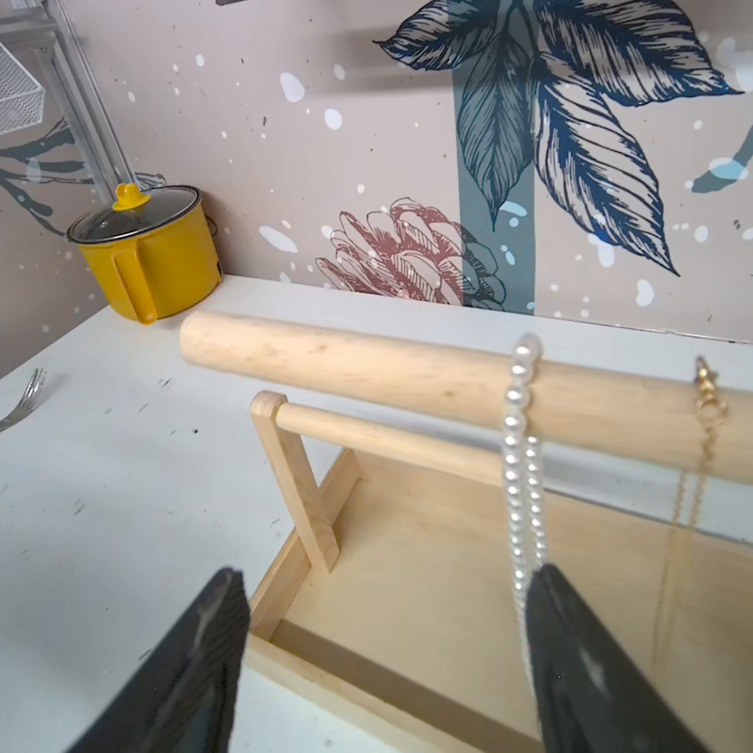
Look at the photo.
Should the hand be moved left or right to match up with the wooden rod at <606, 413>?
right
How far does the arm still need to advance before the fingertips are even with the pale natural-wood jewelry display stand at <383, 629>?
0.133 metres
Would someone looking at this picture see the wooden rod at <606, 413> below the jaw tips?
no
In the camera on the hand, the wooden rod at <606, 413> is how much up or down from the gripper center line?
0.020 metres up
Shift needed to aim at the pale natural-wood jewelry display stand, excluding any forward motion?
0.004 metres to the left and 0.223 metres down
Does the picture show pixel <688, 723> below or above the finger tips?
below
